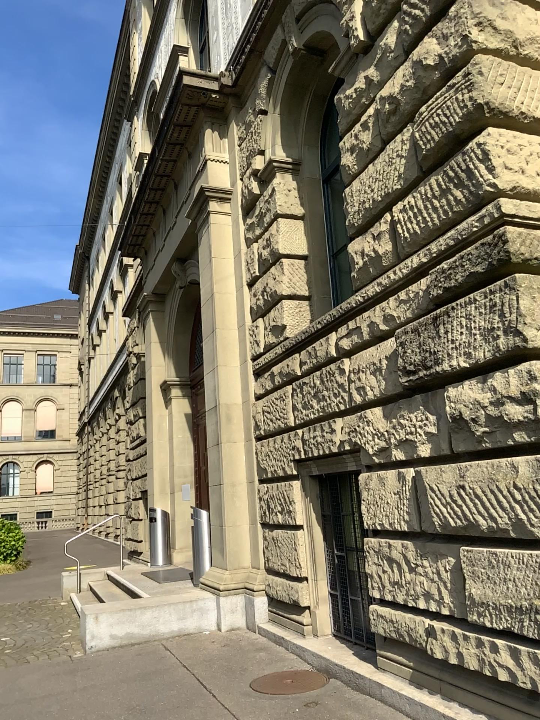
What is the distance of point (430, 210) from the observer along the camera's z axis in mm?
4281

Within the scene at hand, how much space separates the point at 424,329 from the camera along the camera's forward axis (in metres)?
4.16

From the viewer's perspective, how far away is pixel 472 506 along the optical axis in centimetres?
363

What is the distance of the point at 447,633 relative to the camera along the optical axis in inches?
151

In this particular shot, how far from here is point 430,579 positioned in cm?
401

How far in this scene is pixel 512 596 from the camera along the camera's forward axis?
329 cm

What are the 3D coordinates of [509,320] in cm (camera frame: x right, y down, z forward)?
(138, -18, 346)

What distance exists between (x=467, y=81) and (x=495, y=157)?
61cm

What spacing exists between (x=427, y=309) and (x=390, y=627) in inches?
92.5

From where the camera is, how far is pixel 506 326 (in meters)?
3.48

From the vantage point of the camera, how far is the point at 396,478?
447 centimetres

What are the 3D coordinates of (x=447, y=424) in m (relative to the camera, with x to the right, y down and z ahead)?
(1.18, 0.48, 3.96)

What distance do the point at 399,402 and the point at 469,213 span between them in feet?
4.74

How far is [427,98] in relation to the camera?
428 cm

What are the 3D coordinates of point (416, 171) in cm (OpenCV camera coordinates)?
(110, -134, 447)
